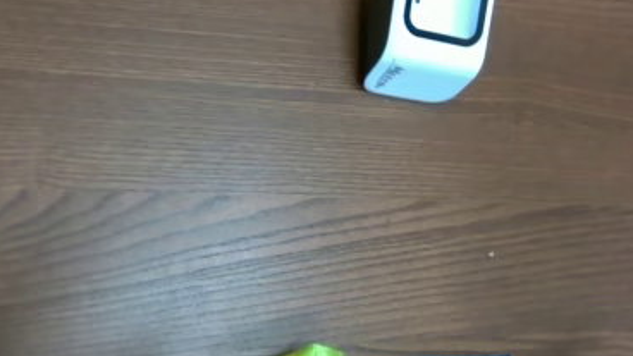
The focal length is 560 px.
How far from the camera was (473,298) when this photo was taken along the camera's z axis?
19.42 inches

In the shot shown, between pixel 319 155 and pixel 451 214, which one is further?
pixel 451 214

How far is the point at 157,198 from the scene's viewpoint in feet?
1.36

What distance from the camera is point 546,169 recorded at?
56.2cm

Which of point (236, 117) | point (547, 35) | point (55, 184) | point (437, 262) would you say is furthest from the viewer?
point (547, 35)

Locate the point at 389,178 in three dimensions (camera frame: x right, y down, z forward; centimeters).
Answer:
(6.2, 0.1, 49.4)

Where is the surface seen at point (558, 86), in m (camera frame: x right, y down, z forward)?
(0.240, -0.089, 0.596)

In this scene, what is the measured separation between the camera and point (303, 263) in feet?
1.45

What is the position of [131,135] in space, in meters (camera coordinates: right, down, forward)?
(-0.142, -0.033, 0.419)

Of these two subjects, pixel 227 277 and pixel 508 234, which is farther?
pixel 508 234

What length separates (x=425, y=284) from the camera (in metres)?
0.48

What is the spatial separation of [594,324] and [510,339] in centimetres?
9.7

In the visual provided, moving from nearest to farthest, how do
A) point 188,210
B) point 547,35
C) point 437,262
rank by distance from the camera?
point 188,210 → point 437,262 → point 547,35

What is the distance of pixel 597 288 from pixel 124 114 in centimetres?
45.8

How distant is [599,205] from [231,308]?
1.260ft

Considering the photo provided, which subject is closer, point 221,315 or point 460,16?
point 221,315

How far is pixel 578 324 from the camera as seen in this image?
20.78 inches

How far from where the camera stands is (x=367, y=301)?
45.5 centimetres

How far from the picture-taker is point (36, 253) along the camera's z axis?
0.37m

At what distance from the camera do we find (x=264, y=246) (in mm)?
434

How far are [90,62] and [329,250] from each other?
23.8 cm

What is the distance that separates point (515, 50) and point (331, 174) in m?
0.25

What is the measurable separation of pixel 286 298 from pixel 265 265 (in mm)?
30
